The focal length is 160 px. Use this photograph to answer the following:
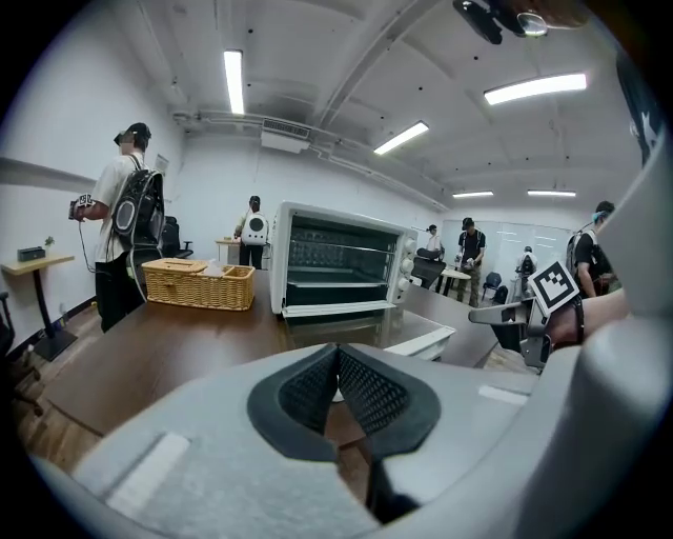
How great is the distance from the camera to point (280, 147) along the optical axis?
2.964 meters

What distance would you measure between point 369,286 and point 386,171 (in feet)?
15.864

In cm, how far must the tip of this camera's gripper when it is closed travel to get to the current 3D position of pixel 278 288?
26.4

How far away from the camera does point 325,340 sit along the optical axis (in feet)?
0.974

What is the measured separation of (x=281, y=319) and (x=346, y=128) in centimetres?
437.1

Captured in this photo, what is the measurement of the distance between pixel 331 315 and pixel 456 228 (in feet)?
21.450

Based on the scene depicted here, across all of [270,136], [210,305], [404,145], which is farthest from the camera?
[404,145]

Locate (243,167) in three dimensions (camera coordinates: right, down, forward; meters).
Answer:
(-2.053, -2.248, 2.934)

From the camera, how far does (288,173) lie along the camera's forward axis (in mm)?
3363

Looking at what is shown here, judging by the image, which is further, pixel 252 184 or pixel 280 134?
pixel 252 184

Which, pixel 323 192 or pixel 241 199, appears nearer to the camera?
pixel 241 199

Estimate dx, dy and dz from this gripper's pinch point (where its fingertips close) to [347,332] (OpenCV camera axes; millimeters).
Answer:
(19, 87, 223)

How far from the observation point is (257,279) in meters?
0.647

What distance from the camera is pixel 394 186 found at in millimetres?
4429

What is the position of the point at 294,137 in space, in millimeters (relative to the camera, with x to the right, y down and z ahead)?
(-811, -2642, 2635)

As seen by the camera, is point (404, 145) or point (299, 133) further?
point (404, 145)

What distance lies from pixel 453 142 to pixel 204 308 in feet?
16.012

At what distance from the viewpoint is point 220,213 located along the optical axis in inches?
116.81

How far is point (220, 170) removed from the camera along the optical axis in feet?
8.975

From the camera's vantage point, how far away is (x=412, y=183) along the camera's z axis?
4539mm

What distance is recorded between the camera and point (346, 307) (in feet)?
1.368

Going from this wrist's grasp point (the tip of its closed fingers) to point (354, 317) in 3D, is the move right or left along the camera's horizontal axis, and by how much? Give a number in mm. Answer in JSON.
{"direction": "right", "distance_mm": 44}

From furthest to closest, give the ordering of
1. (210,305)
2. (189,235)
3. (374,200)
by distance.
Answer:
(374,200)
(189,235)
(210,305)

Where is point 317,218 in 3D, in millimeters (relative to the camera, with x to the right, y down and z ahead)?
(-41, -112, 348)

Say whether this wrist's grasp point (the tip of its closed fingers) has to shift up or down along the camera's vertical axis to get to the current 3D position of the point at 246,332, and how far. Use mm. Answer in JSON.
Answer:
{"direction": "down", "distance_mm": 79}

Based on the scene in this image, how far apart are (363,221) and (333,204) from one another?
12.752 feet

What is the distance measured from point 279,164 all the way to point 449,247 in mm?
6074
